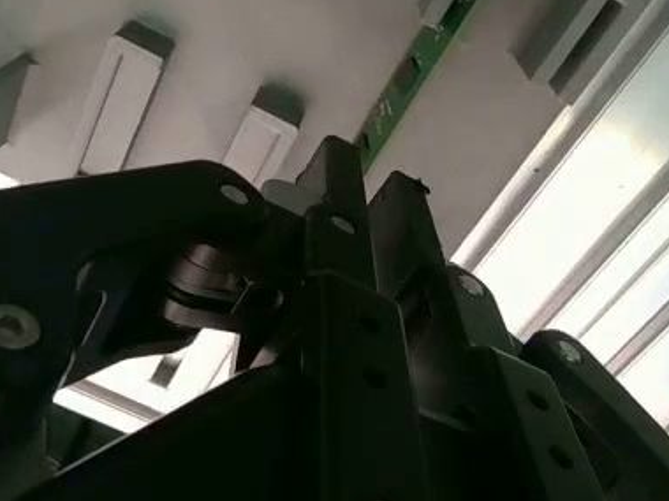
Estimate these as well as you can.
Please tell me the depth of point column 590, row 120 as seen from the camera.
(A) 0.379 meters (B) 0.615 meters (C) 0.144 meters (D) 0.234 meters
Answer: D
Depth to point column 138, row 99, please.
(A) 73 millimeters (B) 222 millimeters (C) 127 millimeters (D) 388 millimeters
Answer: B
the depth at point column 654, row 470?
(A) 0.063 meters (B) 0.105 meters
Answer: B
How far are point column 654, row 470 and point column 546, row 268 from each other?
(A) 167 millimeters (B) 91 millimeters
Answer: A
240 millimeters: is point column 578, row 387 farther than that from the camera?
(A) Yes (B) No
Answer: B
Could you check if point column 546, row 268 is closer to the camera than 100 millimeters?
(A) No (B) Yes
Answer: A
